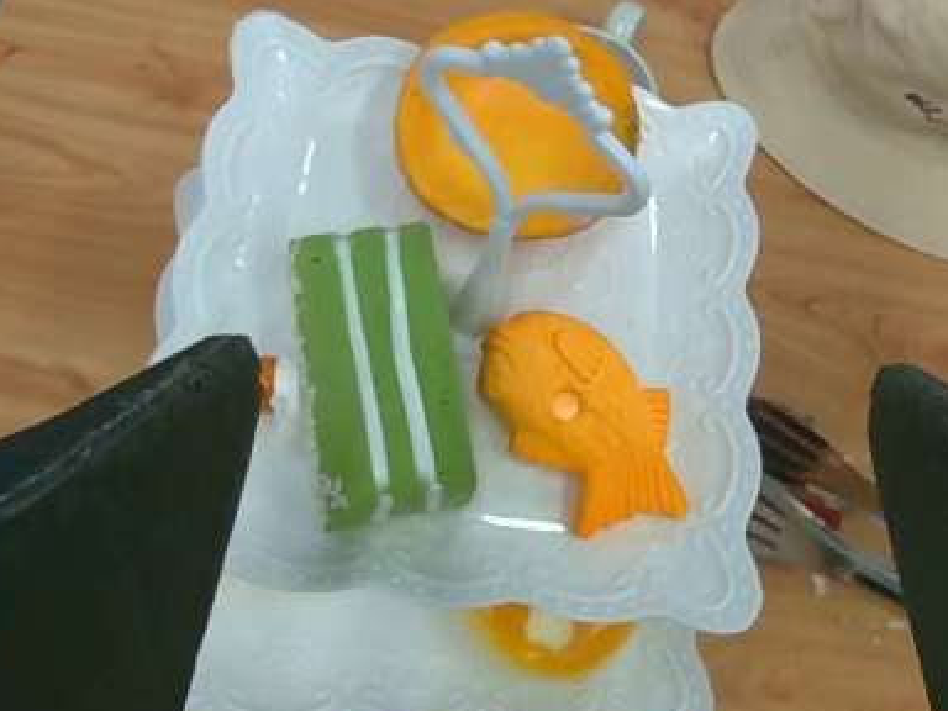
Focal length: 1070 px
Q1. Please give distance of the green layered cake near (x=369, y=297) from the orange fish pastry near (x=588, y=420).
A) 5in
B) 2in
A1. B)

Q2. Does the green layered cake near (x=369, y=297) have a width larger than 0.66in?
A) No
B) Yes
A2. B)

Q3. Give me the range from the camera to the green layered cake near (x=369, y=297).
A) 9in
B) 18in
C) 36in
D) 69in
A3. A)

